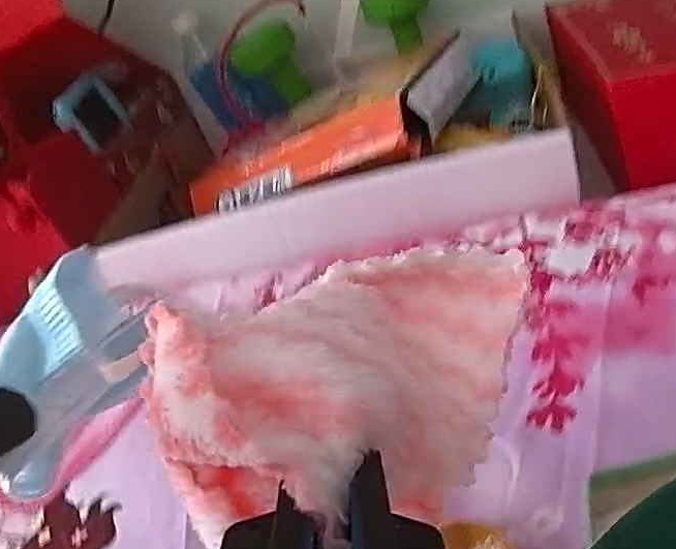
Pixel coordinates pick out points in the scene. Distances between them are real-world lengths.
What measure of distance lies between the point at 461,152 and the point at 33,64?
1.550ft

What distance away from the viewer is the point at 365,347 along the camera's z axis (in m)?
0.13

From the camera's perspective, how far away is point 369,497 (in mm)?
98

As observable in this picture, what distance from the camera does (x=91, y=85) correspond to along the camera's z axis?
667 mm

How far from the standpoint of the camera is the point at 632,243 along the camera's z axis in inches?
13.95

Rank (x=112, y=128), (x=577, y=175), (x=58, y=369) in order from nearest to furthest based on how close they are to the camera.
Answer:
(x=58, y=369) < (x=577, y=175) < (x=112, y=128)

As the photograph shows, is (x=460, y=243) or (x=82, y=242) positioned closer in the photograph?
(x=460, y=243)

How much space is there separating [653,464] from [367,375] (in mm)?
158

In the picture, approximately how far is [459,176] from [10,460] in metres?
0.34

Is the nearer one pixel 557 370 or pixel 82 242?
pixel 557 370

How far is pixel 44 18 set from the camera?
555 mm

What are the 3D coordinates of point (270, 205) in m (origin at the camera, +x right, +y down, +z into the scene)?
(-0.051, -0.052, 0.475)

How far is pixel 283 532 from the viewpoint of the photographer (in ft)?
0.30

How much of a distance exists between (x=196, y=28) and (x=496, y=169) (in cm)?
41.7

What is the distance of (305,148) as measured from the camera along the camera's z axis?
0.49 m

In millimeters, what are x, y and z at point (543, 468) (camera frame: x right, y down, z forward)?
(92, 86, 263)

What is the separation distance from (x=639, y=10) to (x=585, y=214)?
294 millimetres

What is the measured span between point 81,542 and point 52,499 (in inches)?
1.91

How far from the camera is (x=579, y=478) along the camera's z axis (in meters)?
0.25

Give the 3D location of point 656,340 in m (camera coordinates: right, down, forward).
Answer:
(0.162, 0.032, 0.293)

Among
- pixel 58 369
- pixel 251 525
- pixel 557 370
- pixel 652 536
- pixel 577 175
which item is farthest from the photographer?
pixel 577 175

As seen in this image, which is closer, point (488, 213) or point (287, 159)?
point (488, 213)

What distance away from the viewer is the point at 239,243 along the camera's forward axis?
491 millimetres
